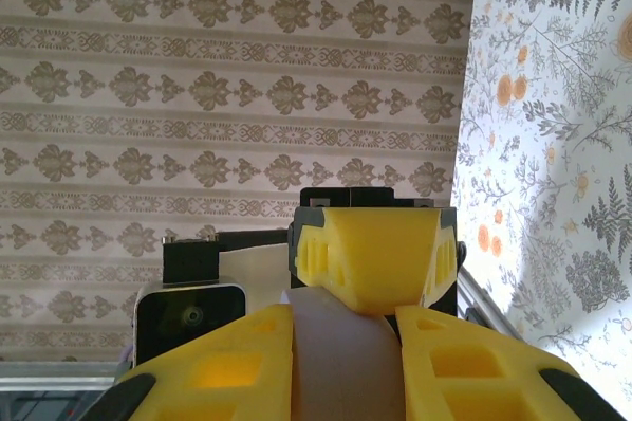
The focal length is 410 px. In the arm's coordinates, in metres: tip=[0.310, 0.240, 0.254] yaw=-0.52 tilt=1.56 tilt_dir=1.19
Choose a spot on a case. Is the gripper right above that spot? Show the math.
Case: at (344, 359)
Going straight down, the gripper lands at: (346, 324)
Error right in the image: about 0.006 m
Error up in the image: about -0.012 m
Image right, in the arm's axes = (cos(yaw), sin(yaw)) = (cos(-0.52), sin(-0.52)) = (0.868, -0.497)
Image up, in the arm's axes = (-sin(yaw), cos(yaw)) = (0.497, 0.868)
Move = error right * image right + error up * image up = 0.006 * (0.868, -0.497) + (-0.012) * (0.497, 0.868) = (-0.001, -0.013) m
Goal = tip + move = (0.310, 0.240) + (-0.001, -0.013) = (0.309, 0.227) m
Length of the move = sqrt((-0.001)^2 + (-0.013)^2) = 0.013 m
Lined up (within 0.02 m)? 0.013 < 0.02, so yes
